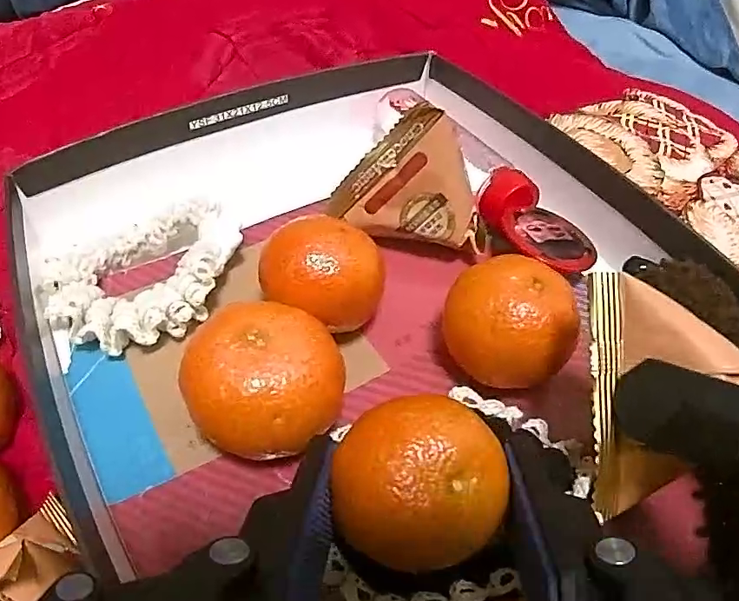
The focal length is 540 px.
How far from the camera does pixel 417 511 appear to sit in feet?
0.306

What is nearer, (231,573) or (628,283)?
(231,573)

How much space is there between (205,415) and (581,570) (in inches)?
3.66

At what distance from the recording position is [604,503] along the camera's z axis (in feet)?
0.373

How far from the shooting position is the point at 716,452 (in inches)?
3.37

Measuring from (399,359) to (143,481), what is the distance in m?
0.085

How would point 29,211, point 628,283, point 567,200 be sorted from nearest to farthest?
1. point 628,283
2. point 29,211
3. point 567,200

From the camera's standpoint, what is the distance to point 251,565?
74 mm

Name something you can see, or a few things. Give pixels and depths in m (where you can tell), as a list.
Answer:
- white lace scrunchie [140, 281]
- mandarin [419, 481]: 0.095 m
- black-rimmed box [235, 118]: 0.221 m
- red blanket [157, 47]: 0.322 m

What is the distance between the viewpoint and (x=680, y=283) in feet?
0.483

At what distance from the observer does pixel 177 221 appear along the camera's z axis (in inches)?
7.48

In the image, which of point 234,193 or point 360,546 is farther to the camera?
point 234,193

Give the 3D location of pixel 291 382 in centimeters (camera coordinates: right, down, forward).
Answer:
(-1.9, 2.0, 12.7)

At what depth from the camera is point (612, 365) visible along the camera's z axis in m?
0.116

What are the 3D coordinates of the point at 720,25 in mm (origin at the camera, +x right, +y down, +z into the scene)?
(372, -306, 430)

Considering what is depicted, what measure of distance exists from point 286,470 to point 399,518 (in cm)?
5.2

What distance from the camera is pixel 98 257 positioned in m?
0.171

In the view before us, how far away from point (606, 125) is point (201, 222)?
0.219 metres
